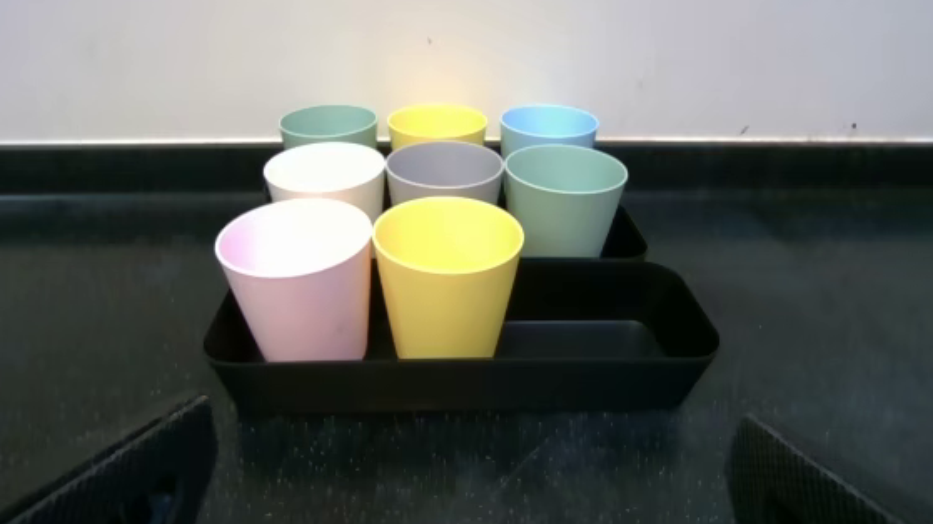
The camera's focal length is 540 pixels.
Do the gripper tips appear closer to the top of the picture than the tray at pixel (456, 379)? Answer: No.
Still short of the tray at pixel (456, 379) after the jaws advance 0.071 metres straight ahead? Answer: Yes.
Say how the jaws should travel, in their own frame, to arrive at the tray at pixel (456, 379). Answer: 0.003 metres left, 0.093 metres down and 0.144 metres forward.
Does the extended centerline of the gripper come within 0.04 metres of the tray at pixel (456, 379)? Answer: No.
